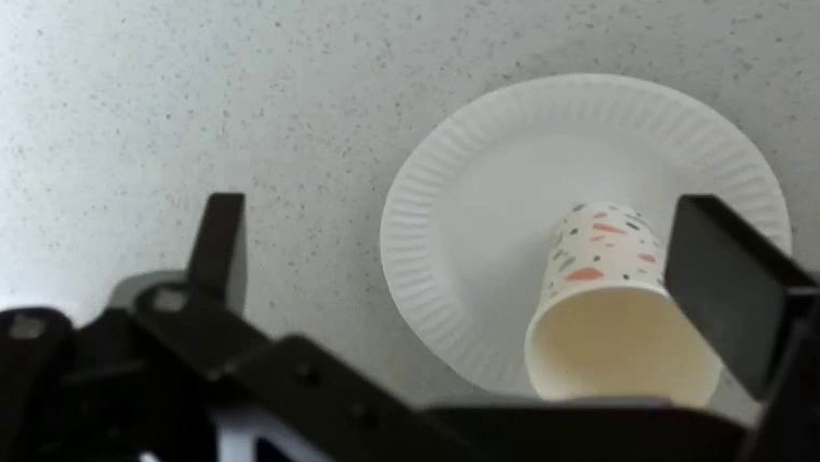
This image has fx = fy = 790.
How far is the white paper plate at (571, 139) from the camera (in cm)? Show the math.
True size ≈ 22.0 cm
Edge pixels: (397, 307), (727, 121)
Size in pixels = sqrt((727 - 397)^2 + (307 - 121)^2) = 379 px
Distance = focal length * true size / size in pixels = 790 * 22.0 / 379 = 45.9 cm
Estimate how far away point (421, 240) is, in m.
0.488
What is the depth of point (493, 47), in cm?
44.1
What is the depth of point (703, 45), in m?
0.413
